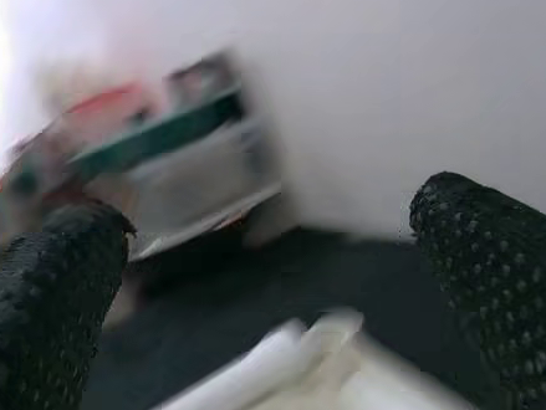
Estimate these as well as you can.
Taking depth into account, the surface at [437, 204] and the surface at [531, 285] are 2.8 centimeters apart.
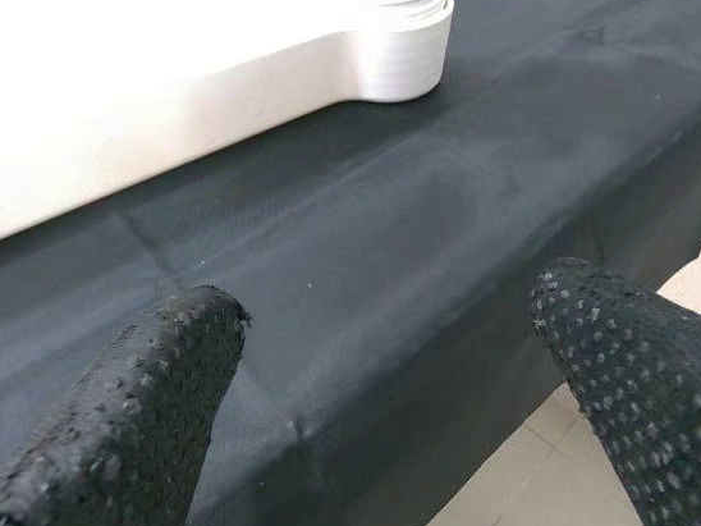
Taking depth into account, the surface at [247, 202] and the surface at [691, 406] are 18.0 centimeters apart.
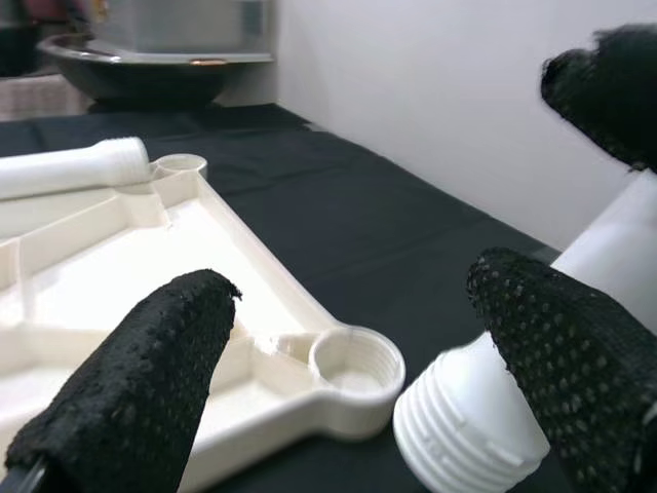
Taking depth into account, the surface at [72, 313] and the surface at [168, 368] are 26.3 centimeters apart.
